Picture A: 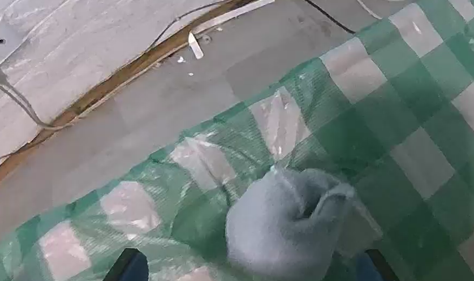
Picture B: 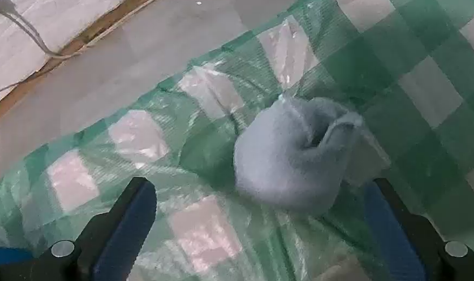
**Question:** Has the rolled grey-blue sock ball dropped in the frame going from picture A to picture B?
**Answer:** No.

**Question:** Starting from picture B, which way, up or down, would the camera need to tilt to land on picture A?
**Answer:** Up.

